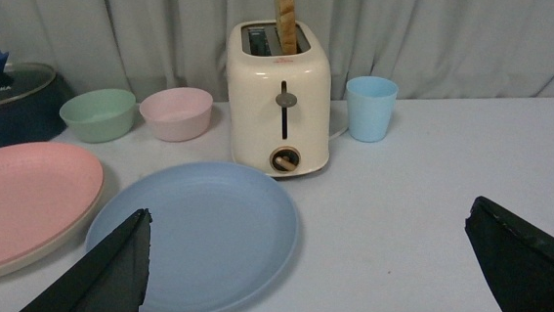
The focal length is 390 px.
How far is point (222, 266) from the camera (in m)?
0.401
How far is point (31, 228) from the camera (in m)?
0.450
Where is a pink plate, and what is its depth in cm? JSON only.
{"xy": [21, 198], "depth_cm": 49.7}
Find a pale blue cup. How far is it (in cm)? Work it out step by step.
Position in the image: (382, 92)
Edges: (372, 76), (372, 141)
Size in the image = 141 − 76 = 65 px
Actual size ≈ 10.2 cm
Distance from the camera = focal length × actual size ÷ size in the image = 390 × 10.2 ÷ 65 = 61.2 cm
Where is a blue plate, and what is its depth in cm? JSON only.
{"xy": [226, 221], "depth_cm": 45.7}
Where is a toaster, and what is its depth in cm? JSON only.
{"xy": [279, 92], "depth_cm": 45.3}
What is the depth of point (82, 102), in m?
0.657
